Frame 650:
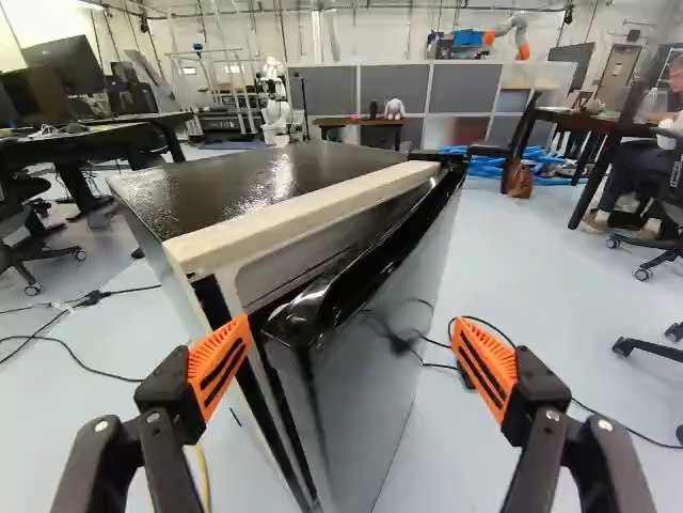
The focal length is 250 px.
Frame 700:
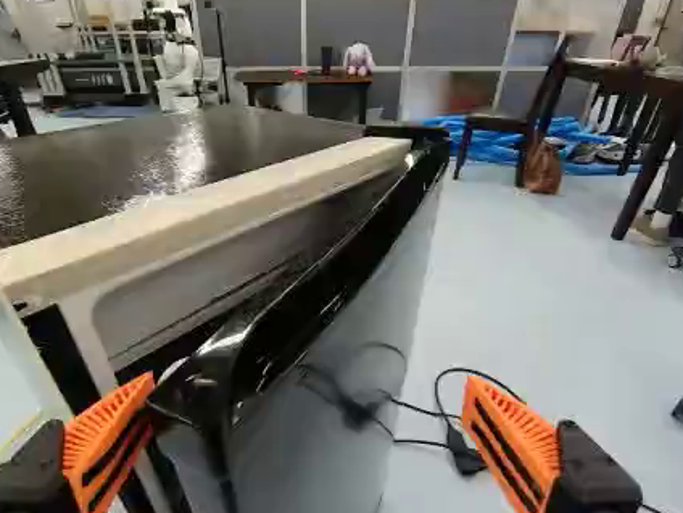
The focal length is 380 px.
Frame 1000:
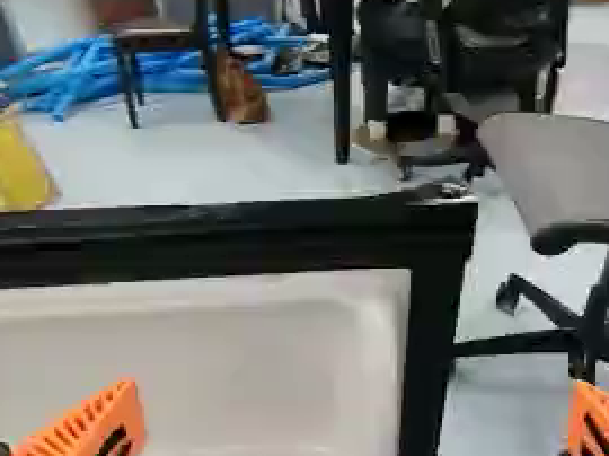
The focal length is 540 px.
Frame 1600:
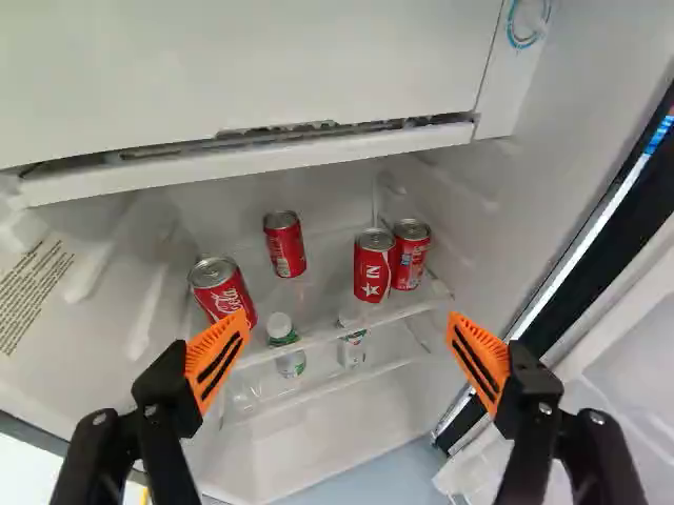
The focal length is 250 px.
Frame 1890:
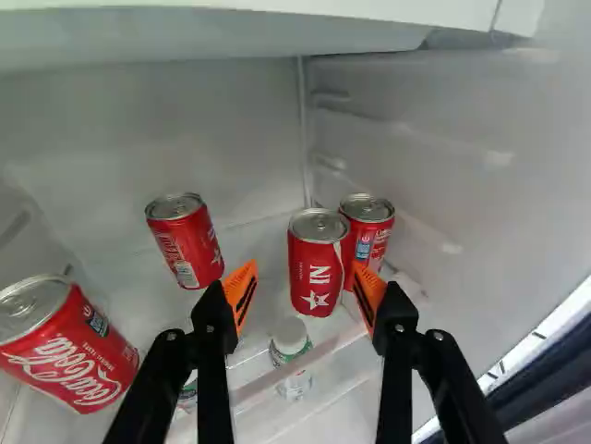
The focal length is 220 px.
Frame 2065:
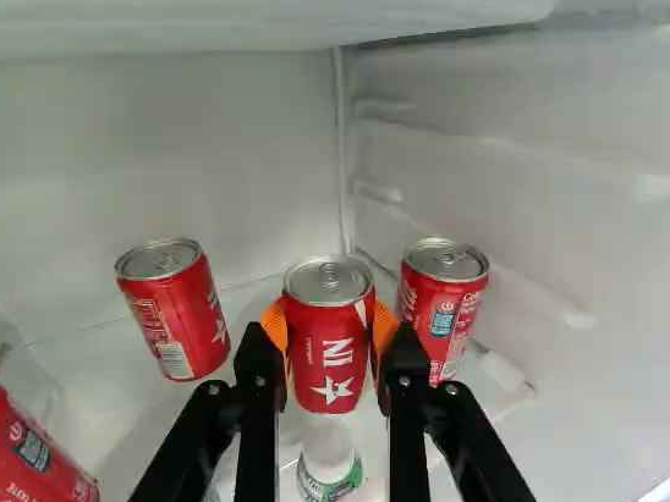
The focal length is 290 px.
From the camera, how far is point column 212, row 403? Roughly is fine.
0.1 m.
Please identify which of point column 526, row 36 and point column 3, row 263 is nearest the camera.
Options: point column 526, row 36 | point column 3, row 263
point column 526, row 36
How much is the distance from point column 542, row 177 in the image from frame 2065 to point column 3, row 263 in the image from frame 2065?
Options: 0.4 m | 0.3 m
0.4 m
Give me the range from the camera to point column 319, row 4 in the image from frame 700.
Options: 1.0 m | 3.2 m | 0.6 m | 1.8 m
3.2 m
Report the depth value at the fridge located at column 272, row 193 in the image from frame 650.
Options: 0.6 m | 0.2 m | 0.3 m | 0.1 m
0.3 m
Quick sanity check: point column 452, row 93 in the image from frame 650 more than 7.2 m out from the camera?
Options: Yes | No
No
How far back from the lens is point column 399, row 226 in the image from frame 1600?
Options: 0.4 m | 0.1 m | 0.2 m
0.4 m
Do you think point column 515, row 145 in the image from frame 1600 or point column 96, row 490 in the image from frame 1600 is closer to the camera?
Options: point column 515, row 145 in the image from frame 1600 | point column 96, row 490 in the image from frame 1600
point column 96, row 490 in the image from frame 1600
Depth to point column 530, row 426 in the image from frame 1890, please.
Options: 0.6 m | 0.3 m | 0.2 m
0.2 m
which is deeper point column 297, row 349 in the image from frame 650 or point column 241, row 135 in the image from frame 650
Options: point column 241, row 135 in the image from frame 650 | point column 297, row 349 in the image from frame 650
point column 241, row 135 in the image from frame 650
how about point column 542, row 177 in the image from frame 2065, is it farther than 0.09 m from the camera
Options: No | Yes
Yes
